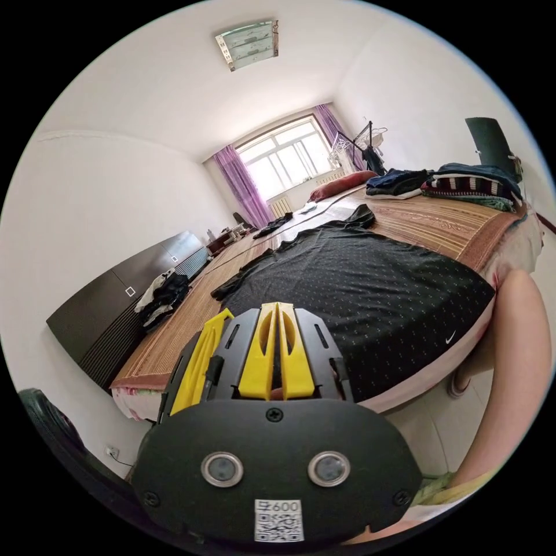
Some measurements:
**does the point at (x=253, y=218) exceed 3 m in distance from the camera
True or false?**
True

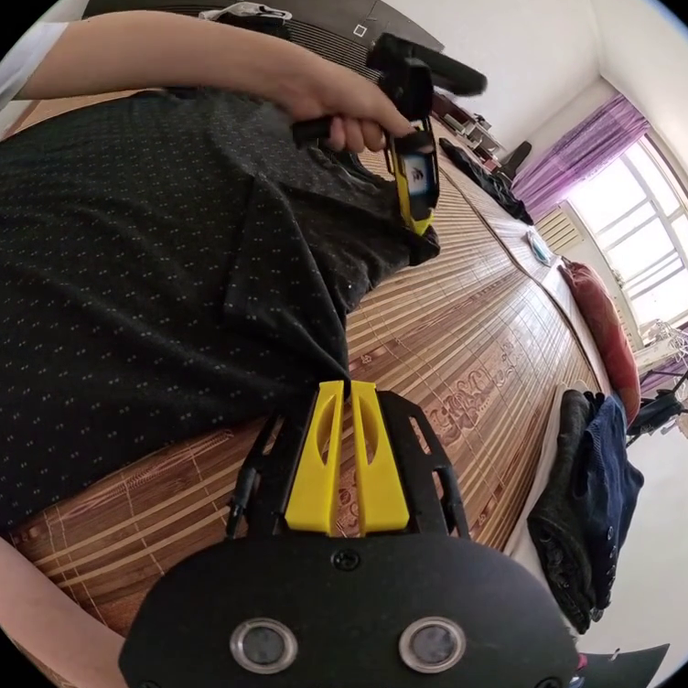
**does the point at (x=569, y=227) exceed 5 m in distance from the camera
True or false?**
False

